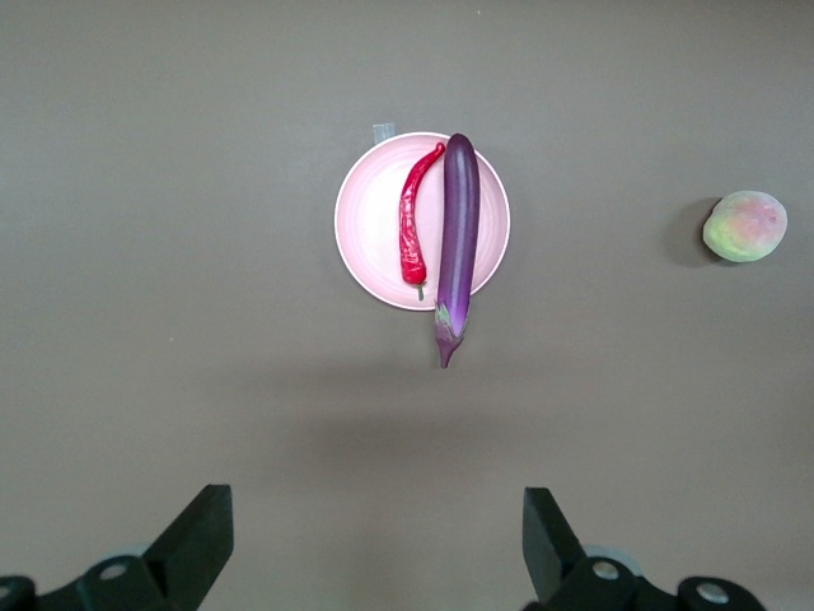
The physical width of the peach comes out to 3 in.
The segment joining the chili near (413, 231) and the pink plate near (369, 218) has a length of 2 in.
Along the camera's viewing axis, the chili is 22 in out.
Seen from the camera, the peach lies at a depth of 21 in.
